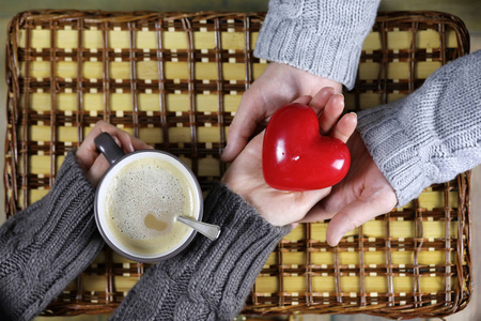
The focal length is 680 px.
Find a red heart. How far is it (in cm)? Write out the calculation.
Position in the image: (301, 152)
Edges: (268, 122), (335, 183)
Apparent size = √((335 - 268)² + (183 - 122)²) = 91 px
Actual size ≈ 8.3 cm
Distance = focal length × actual size / apparent size = 680 × 8.3 / 91 = 62.0 cm
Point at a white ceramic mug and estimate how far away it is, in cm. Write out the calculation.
Position in the image: (145, 202)
Edges: (107, 133), (168, 257)
Apparent size = √((168 - 107)² + (257 - 133)²) = 138 px
Actual size ≈ 13.4 cm
Distance = focal length × actual size / apparent size = 680 × 13.4 / 138 = 66.0 cm
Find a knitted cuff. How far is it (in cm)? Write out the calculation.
Position in the image: (393, 151)
Edges: (373, 108), (416, 196)
Apparent size = √((416 - 373)² + (196 - 108)²) = 98 px
Actual size ≈ 9.5 cm
Distance = focal length × actual size / apparent size = 680 × 9.5 / 98 = 65.9 cm
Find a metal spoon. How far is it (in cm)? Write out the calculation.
Position in the image: (202, 227)
Edges: (177, 217), (218, 234)
Apparent size = √((218 - 177)² + (234 - 217)²) = 44 px
Actual size ≈ 4.2 cm
Distance = focal length × actual size / apparent size = 680 × 4.2 / 44 = 64.9 cm
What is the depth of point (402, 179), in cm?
65.1
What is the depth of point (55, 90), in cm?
74.1
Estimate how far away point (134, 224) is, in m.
0.657
